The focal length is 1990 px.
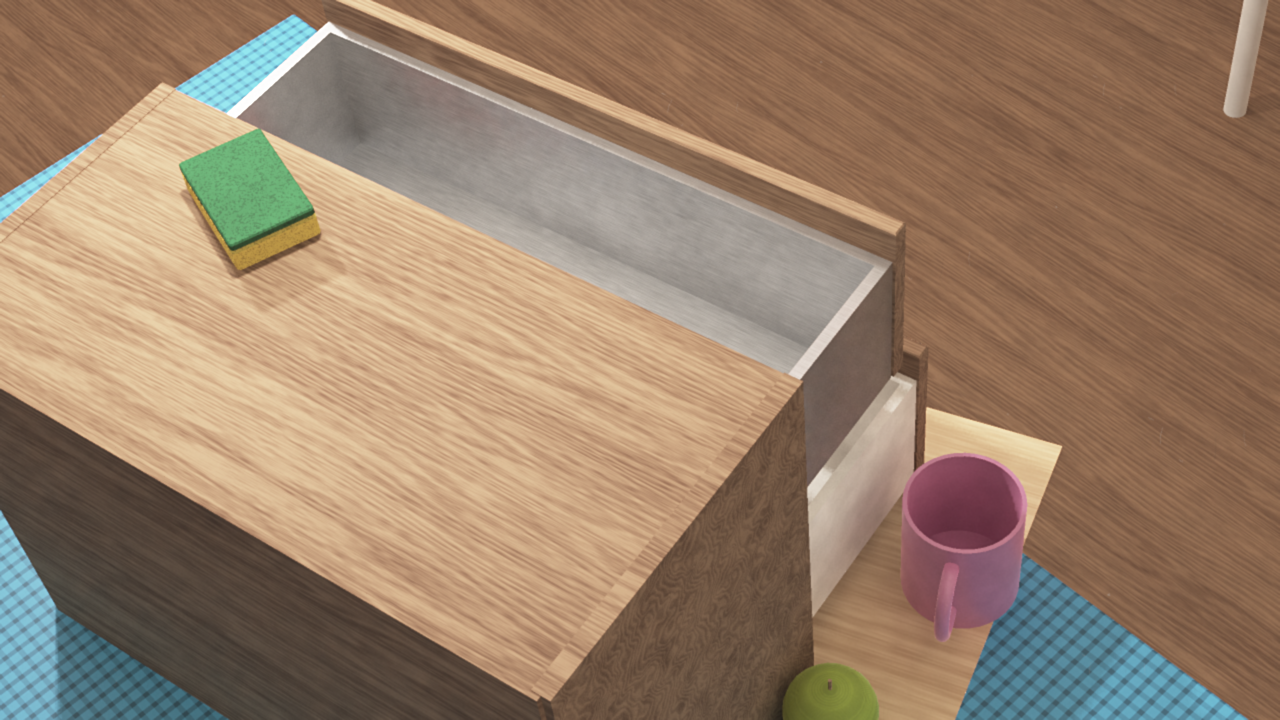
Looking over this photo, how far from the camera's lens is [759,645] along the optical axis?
123.9 centimetres

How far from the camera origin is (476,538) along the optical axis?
1.068 meters

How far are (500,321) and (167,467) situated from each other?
20.7cm

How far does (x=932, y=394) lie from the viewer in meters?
2.279

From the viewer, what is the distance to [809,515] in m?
1.294

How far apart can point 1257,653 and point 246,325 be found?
1.253m

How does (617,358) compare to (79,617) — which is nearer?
(617,358)

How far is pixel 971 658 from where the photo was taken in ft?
4.458

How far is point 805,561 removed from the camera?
1248 mm

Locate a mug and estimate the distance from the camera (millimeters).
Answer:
[965,520], 1411 millimeters

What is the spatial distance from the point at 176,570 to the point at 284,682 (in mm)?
99

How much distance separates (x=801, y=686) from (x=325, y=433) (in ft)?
1.223

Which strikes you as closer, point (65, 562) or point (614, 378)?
point (614, 378)

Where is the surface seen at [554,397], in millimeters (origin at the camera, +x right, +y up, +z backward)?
(-48, -21, -1126)

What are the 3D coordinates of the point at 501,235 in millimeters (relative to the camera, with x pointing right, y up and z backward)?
(-99, 89, -1419)

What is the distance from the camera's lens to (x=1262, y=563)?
2.097 metres

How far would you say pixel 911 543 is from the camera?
4.377 ft

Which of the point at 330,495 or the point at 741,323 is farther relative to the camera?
the point at 741,323
